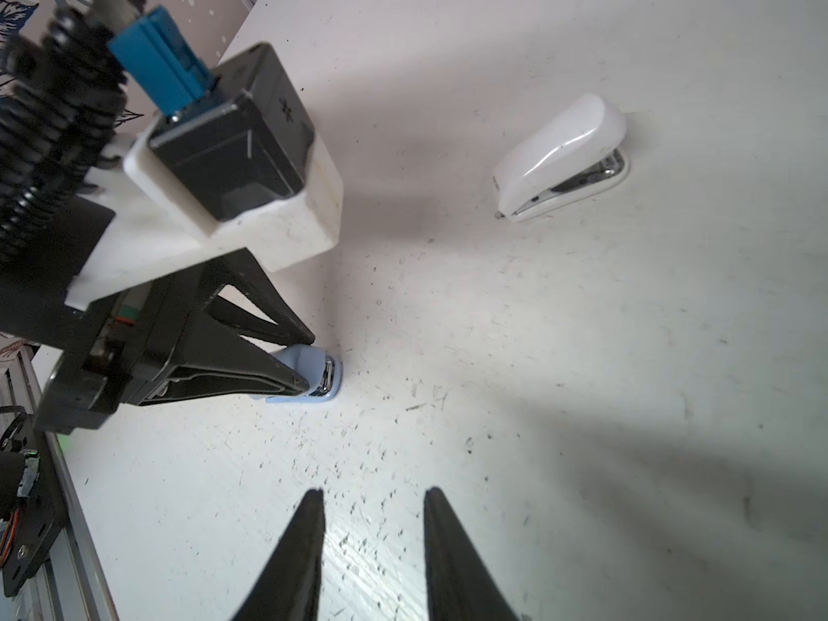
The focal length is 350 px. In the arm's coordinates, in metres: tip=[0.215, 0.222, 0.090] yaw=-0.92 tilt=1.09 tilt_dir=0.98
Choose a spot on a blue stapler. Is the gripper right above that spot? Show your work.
Blue stapler: pixel (308, 370)
Spot straight below the gripper: (462, 510)
Error right in the picture: about -0.066 m
Error up in the picture: about 0.062 m
Picture right, in the arm's axes = (cos(yaw), sin(yaw)) = (cos(-0.92), sin(-0.92)) = (0.606, -0.796)
Picture up, in the arm's axes = (-sin(yaw), cos(yaw)) = (0.796, 0.606)
Move = error right * picture right + error up * picture up = -0.066 * (0.606, -0.796) + 0.062 * (0.796, 0.606) = (0.009, 0.090) m
New position = tip + move = (0.215, 0.222) + (0.009, 0.090) = (0.224, 0.312) m
Distance to move = sqrt(0.009^2 + 0.090^2) = 0.090 m
Lined up (within 0.02 m)? 0.090 >= 0.02, so no
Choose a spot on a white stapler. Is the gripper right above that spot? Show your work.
White stapler: pixel (561, 157)
Spot straight below the gripper: (462, 510)
Error right in the picture: about 0.076 m
Error up in the picture: about 0.128 m
Picture right, in the arm's axes = (cos(yaw), sin(yaw)) = (cos(-0.92), sin(-0.92)) = (0.606, -0.796)
Picture up, in the arm's axes = (-sin(yaw), cos(yaw)) = (0.796, 0.606)
Move = error right * picture right + error up * picture up = 0.076 * (0.606, -0.796) + 0.128 * (0.796, 0.606) = (0.148, 0.017) m
New position = tip + move = (0.215, 0.222) + (0.148, 0.017) = (0.363, 0.239) m
Distance to move = sqrt(0.148^2 + 0.017^2) = 0.149 m
Lined up (within 0.02 m)? 0.149 >= 0.02, so no
